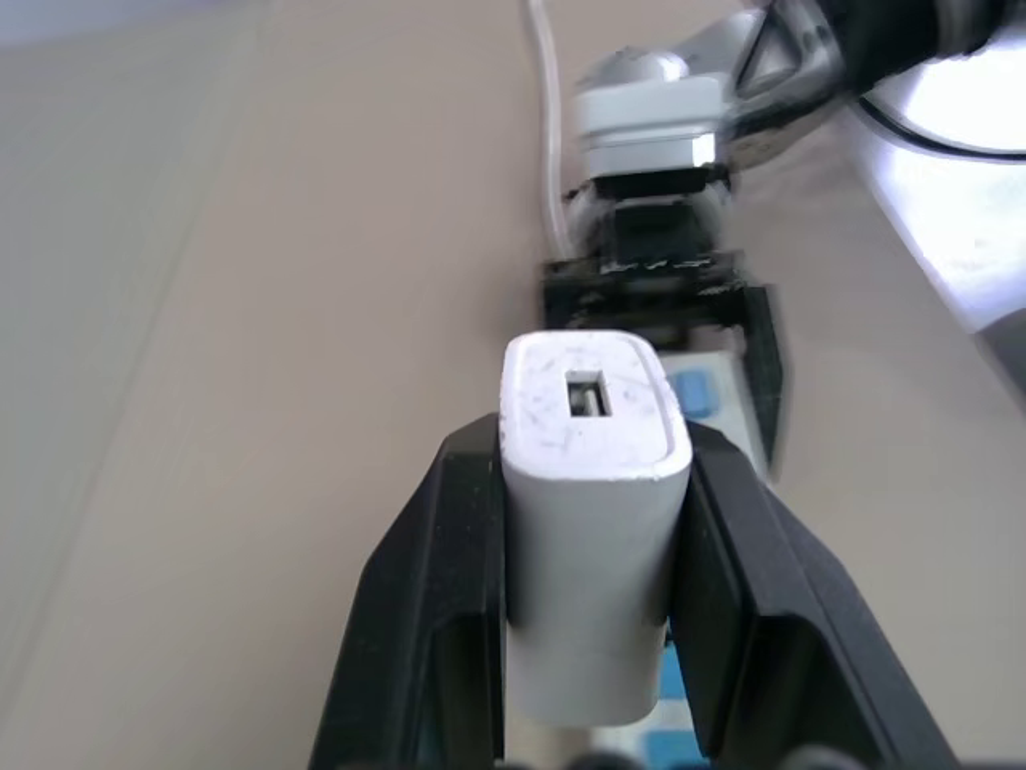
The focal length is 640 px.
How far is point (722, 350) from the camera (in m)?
0.246
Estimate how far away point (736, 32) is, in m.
0.276
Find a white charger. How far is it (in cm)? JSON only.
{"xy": [584, 530], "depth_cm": 7.1}
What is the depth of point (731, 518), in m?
0.067
